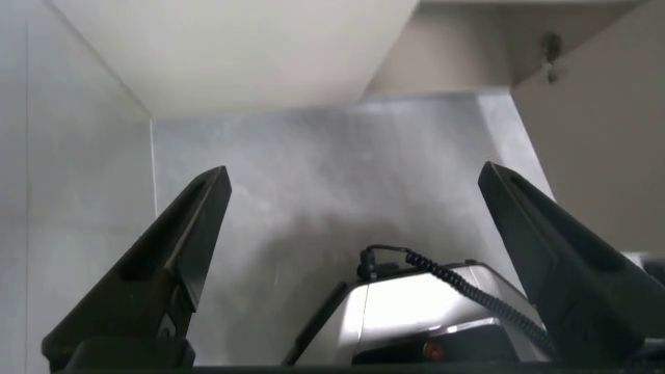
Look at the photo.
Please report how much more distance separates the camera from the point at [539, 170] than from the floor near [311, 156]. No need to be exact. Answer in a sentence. My estimate is 133 mm.
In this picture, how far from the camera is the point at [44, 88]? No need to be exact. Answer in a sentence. That's 345 mm.
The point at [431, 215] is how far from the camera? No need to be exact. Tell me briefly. Maybe 760 mm.
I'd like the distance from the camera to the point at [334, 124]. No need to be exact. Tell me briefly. 727 mm or so.
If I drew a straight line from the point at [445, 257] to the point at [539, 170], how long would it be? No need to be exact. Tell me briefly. 342 mm
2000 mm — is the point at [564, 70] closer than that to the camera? Yep.
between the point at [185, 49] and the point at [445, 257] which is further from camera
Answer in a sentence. I'd go with the point at [445, 257].
